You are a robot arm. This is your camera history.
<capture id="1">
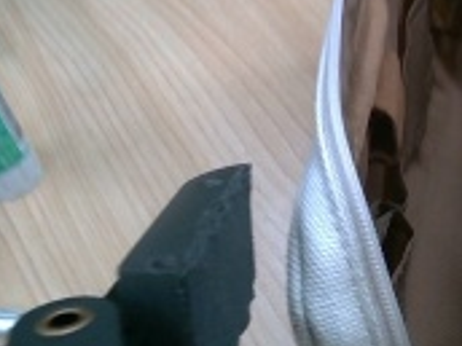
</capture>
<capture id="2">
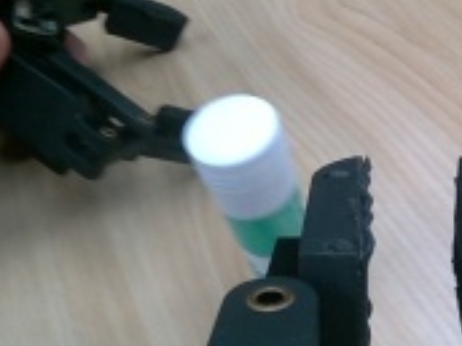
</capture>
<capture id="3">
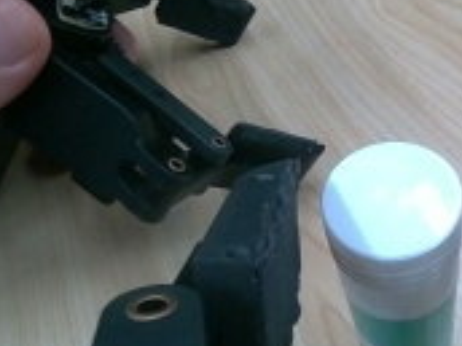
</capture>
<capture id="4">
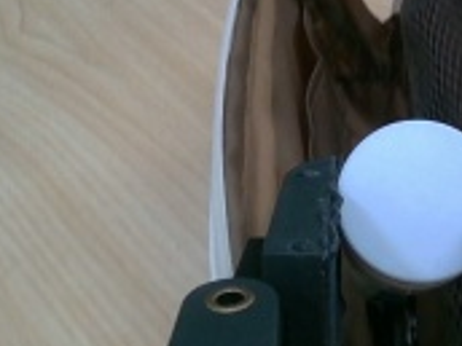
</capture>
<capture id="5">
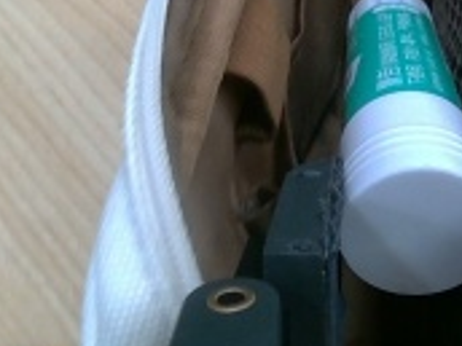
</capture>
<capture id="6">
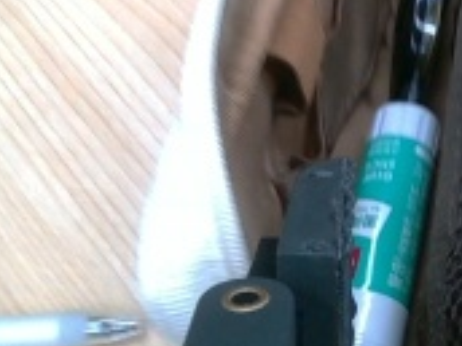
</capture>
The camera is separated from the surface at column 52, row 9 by 274 mm.
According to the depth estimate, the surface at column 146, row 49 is 255 mm from the camera.
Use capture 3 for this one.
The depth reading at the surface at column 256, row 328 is 74 mm.
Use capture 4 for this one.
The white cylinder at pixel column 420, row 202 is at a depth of 88 mm.
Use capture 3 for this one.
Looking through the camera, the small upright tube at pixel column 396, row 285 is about 89 mm away.
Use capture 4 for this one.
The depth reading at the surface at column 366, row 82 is 264 mm.
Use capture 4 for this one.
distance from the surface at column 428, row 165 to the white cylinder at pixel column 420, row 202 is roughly 6 mm
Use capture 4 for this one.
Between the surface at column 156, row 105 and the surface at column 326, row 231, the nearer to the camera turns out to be the surface at column 326, row 231.
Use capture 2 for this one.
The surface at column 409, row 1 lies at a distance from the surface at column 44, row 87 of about 201 mm.
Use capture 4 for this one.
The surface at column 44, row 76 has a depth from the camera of 340 mm.
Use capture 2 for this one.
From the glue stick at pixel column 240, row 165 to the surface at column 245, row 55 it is 189 mm.
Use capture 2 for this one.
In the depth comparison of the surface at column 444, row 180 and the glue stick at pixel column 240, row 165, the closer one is the glue stick at pixel column 240, row 165.
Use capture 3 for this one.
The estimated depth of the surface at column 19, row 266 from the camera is 241 mm.
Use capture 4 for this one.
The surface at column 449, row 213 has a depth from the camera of 86 mm.
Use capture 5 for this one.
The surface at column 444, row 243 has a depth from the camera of 86 mm.
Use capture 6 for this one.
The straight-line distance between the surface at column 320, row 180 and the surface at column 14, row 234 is 149 mm.
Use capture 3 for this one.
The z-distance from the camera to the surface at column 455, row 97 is 230 mm.
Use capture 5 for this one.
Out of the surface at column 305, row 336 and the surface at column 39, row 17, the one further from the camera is the surface at column 39, row 17.
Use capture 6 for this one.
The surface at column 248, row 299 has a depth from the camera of 73 mm.
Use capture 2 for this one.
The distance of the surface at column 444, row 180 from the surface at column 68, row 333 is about 166 mm.
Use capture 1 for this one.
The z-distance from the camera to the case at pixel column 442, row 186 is 224 mm.
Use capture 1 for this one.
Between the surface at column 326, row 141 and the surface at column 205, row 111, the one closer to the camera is the surface at column 326, row 141.
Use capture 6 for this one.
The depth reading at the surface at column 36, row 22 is 271 mm.
